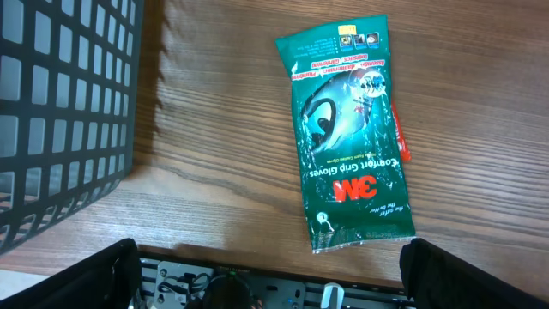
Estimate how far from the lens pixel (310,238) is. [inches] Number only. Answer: 15.3
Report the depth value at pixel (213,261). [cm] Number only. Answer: 39.4
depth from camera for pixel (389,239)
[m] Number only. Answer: 0.369
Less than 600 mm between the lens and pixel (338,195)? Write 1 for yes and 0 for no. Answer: 1
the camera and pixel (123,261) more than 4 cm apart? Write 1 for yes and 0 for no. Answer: 1
